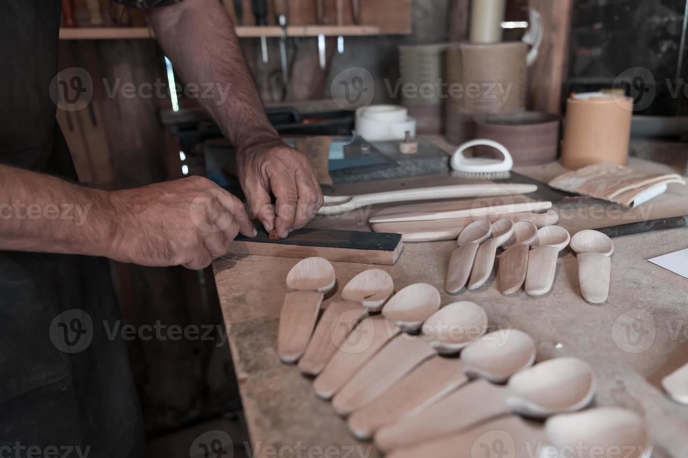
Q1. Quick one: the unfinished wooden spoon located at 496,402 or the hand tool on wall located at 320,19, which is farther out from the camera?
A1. The hand tool on wall.

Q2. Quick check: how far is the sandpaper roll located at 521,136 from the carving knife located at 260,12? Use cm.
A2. 54.1 centimeters.

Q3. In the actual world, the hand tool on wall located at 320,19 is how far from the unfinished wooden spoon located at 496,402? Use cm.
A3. 96.0 centimeters.

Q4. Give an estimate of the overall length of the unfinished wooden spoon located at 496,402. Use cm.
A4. 15.6 centimeters.

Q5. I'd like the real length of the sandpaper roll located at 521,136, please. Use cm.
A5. 12.7 centimeters.

